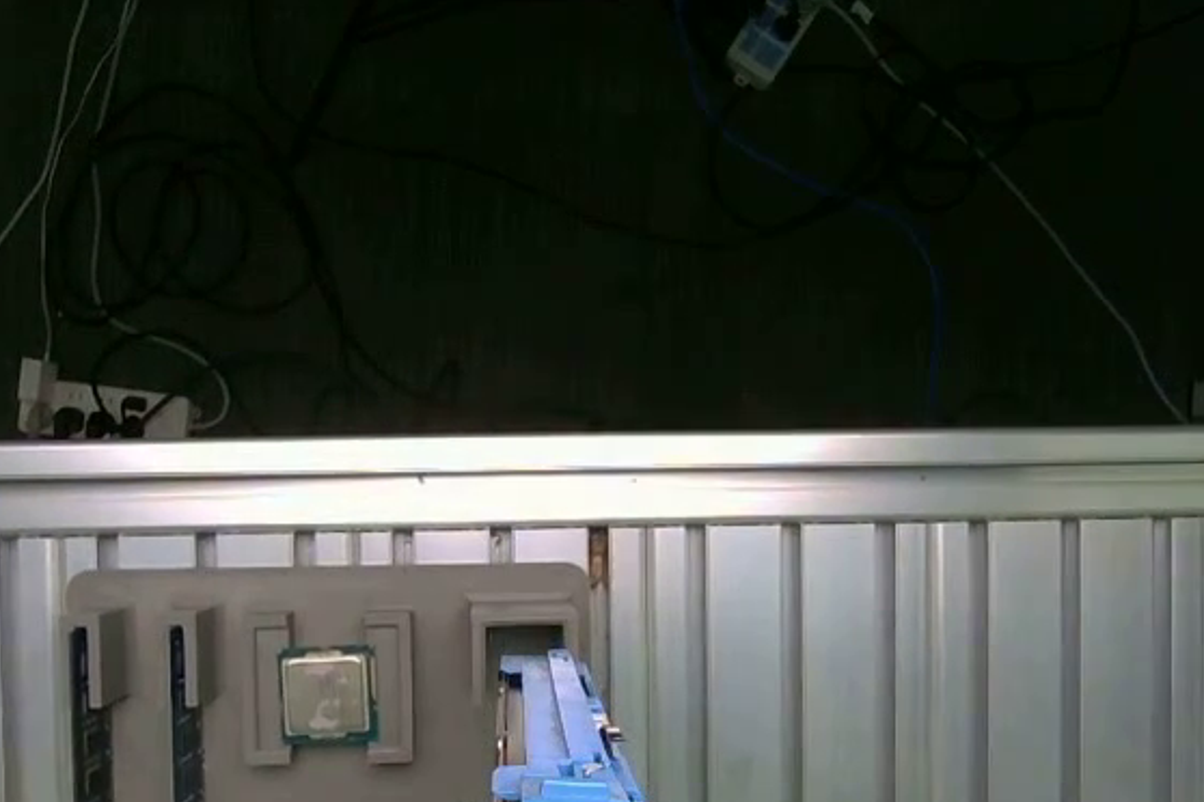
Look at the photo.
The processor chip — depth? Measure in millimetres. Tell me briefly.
327 mm from the camera.
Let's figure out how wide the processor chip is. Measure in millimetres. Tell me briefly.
Maybe 35 mm.
